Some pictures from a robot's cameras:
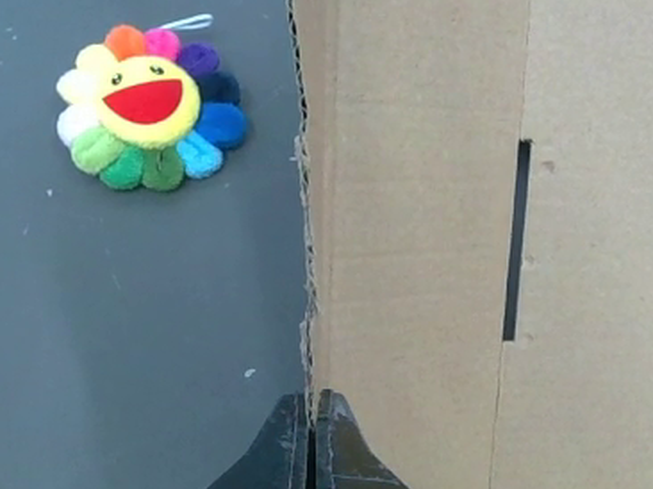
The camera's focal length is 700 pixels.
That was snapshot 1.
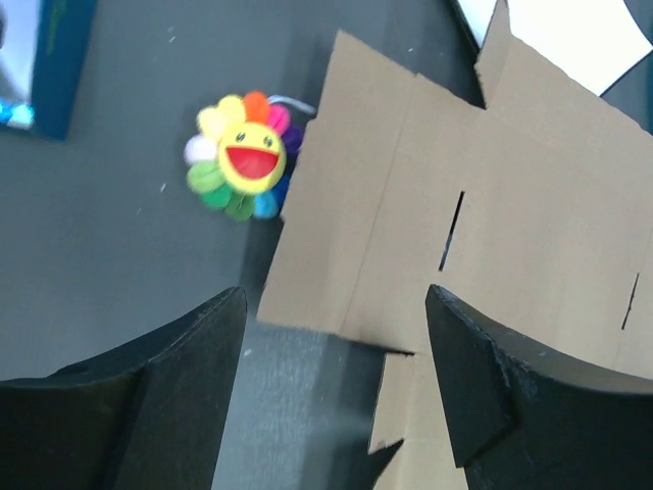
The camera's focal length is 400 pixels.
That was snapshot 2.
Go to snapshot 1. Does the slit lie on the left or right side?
right
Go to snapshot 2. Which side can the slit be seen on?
right
